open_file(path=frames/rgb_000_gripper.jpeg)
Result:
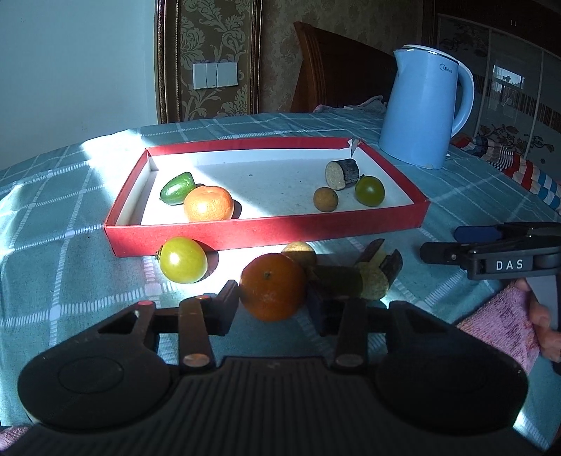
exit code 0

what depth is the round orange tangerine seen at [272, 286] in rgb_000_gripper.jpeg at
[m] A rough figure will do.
0.13
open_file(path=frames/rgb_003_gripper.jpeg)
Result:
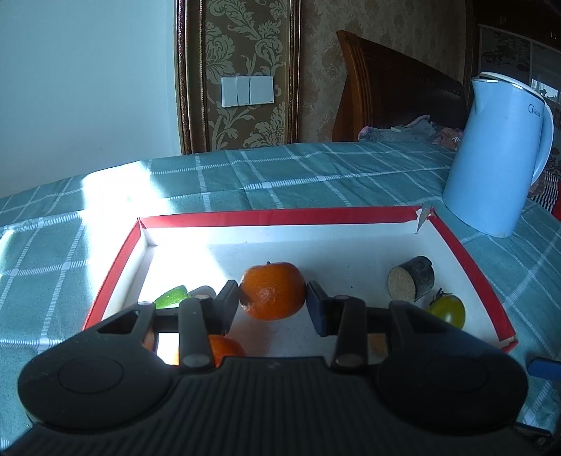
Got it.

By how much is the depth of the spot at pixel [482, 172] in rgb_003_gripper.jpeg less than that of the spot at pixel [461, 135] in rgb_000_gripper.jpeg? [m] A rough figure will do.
1.31
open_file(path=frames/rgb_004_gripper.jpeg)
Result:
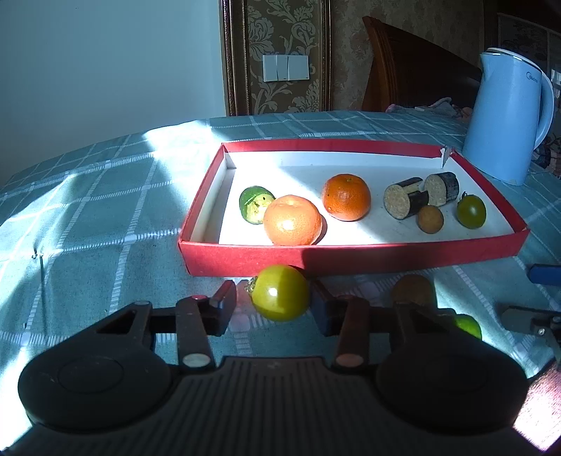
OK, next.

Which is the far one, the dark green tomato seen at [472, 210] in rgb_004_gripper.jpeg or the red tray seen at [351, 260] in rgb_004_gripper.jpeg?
dark green tomato
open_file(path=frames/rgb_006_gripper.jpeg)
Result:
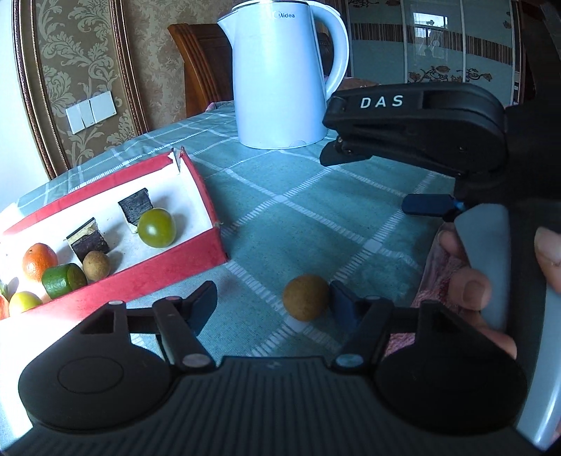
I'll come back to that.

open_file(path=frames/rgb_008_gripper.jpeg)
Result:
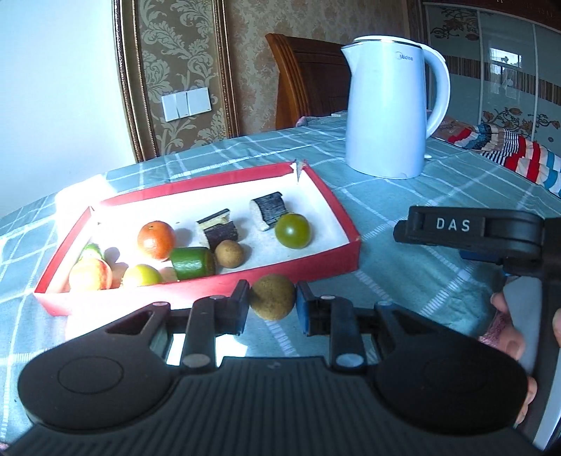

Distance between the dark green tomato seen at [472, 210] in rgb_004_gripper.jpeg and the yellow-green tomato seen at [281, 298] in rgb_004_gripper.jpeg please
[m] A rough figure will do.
0.21
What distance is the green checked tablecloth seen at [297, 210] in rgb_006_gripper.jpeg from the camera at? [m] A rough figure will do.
0.24
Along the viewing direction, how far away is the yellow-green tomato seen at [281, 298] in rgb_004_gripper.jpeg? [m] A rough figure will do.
0.14
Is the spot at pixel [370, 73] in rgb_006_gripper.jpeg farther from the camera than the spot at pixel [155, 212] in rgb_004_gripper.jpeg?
yes
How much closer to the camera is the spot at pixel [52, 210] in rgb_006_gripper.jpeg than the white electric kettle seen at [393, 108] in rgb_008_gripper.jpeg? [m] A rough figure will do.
0.09
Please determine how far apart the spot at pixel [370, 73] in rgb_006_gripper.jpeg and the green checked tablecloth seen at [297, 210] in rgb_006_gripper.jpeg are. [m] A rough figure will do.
3.52
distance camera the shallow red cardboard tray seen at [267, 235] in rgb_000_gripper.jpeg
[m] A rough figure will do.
0.21
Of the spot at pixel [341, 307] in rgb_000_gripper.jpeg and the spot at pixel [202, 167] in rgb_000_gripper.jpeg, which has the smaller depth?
spot at pixel [341, 307] in rgb_000_gripper.jpeg
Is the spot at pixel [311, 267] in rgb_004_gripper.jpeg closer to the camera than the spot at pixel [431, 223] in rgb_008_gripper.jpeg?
no
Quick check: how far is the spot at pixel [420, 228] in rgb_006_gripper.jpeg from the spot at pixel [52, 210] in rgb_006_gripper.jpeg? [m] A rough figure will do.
0.42
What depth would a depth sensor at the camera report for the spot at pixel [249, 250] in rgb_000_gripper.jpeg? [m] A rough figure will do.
0.22
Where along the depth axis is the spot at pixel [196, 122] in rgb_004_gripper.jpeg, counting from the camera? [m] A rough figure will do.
0.51
